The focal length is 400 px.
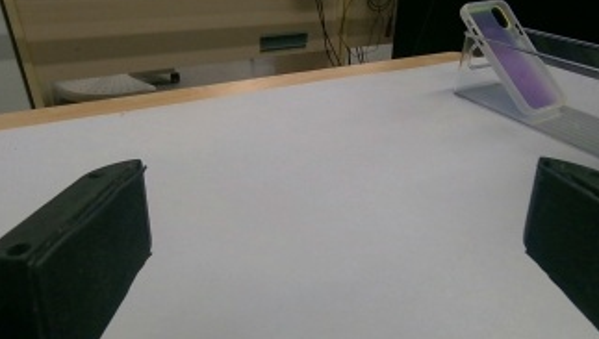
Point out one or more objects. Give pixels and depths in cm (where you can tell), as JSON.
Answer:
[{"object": "phone case", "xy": [514, 58], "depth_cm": 43.2}, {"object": "clear stand", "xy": [551, 119]}]

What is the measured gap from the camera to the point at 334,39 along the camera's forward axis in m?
1.681

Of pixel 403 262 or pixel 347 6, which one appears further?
pixel 347 6

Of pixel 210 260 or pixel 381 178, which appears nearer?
pixel 210 260

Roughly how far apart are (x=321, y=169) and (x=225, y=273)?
0.415 feet

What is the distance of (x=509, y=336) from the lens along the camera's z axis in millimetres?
195

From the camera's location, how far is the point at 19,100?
1206 millimetres

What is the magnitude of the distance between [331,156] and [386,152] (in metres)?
0.050

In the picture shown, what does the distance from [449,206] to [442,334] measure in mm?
110

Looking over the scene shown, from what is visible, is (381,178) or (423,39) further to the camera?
(423,39)

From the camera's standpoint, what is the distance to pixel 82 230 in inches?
2.68

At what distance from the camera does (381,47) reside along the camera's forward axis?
182.0 cm

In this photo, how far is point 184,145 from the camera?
341 millimetres

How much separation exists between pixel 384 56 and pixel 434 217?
169.1 centimetres

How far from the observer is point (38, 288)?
5.8cm

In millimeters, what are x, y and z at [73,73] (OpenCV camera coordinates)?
(-728, -311, 1264)

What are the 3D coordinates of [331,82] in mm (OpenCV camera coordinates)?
(39, -108, 496)

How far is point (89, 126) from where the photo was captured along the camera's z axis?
14.18 inches
